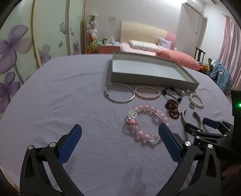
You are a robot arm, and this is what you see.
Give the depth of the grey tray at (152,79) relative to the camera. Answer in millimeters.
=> 242 millimeters, roughly.
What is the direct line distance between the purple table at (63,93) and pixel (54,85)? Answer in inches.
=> Best guess: 2.3 inches.
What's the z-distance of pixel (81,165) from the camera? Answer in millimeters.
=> It's 101 millimeters away.
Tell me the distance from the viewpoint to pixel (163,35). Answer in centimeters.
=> 178.7 centimeters or so.
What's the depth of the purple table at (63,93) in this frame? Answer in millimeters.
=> Around 205 millimeters.
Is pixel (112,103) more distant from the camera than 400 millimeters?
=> No.
